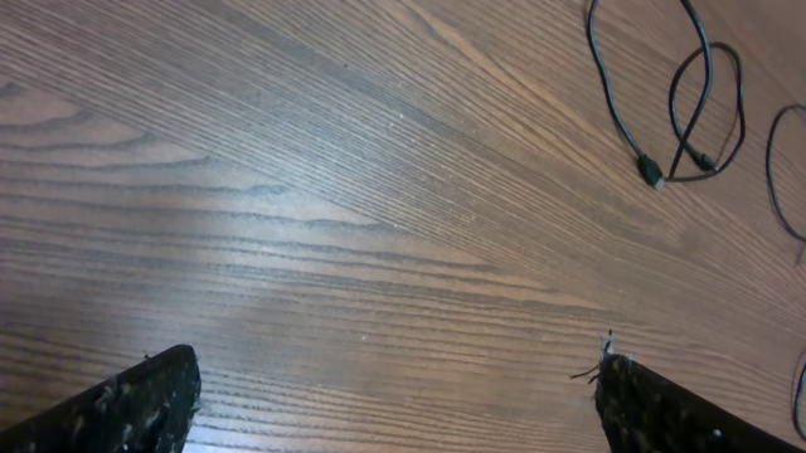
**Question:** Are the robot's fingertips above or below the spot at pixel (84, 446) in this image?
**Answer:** above

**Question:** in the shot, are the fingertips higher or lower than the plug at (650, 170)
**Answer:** lower

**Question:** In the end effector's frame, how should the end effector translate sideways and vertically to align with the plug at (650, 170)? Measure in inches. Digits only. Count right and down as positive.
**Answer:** [9.9, 2.3]

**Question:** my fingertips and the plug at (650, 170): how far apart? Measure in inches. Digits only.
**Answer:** 16.5

